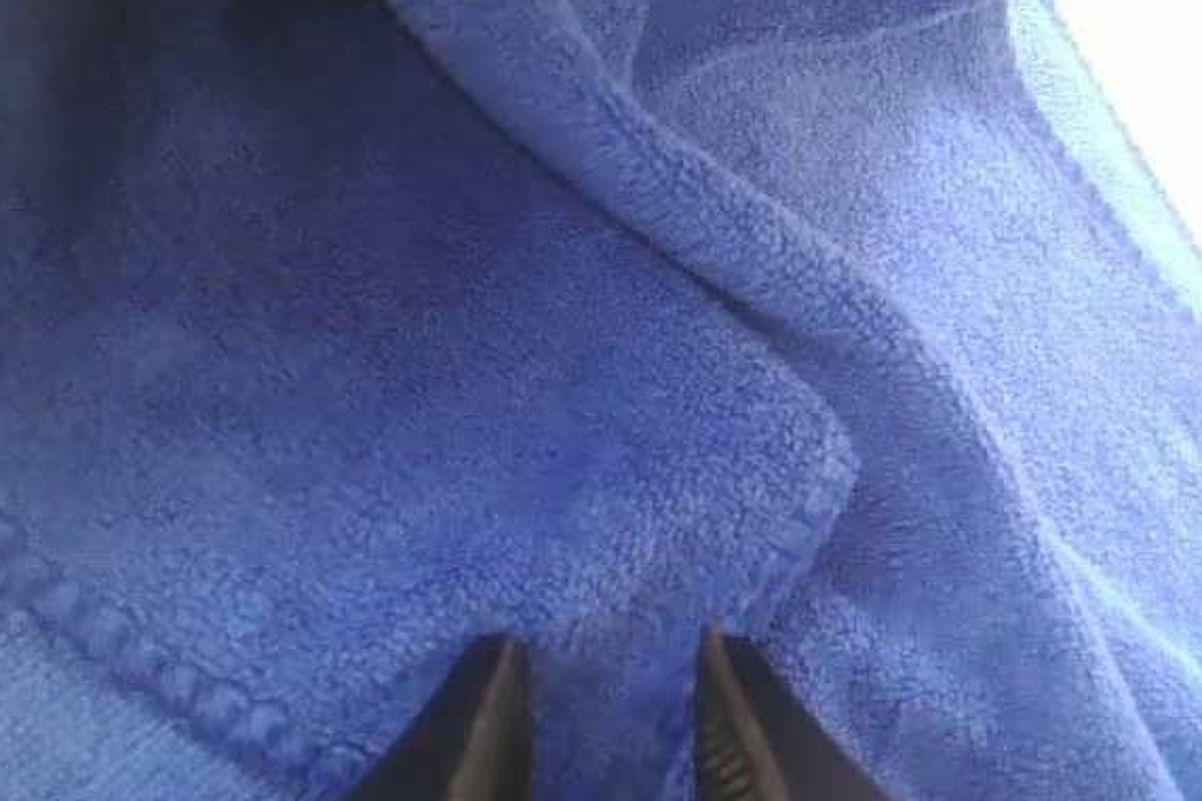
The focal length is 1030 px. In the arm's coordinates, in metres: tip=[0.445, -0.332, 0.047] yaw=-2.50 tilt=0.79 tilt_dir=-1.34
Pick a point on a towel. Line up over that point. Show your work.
Towel: at (559, 355)
Where the gripper would land: (559, 721)
Offset right in the image: about 0.000 m
Offset up in the image: about 0.054 m
Image right, in the arm's axes = (cos(yaw), sin(yaw)) = (cos(-2.50), sin(-2.50)) = (-0.801, -0.598)
Image up, in the arm's axes = (-sin(yaw), cos(yaw)) = (0.598, -0.801)
Move = offset right * image right + offset up * image up = 0.000 * (-0.801, -0.598) + 0.054 * (0.598, -0.801) = (0.032, -0.043) m
Goal = tip + move = (0.445, -0.332) + (0.032, -0.043) = (0.477, -0.375) m
Length of the move = sqrt(0.032^2 + (-0.043)^2) = 0.054 m
Already lined up (within 0.02 m)? 0.054 >= 0.02, so no
